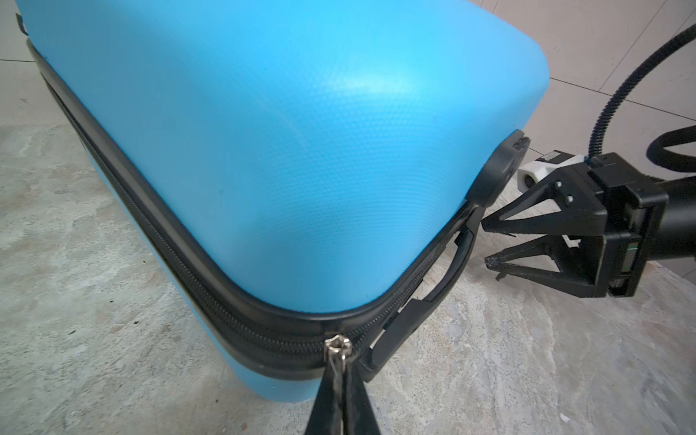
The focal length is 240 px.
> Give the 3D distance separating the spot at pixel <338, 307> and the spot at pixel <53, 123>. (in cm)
Roughly 57.7 cm
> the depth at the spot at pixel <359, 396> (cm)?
Roughly 7.0 cm
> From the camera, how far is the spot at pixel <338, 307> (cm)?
Roughly 9.2 cm
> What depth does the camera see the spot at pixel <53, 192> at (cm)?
Roughly 28.4 cm
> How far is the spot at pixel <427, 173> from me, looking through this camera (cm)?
Roughly 7.2 cm
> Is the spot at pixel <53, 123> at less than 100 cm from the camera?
Yes
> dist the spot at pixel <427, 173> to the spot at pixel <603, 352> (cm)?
Roughly 33.0 cm
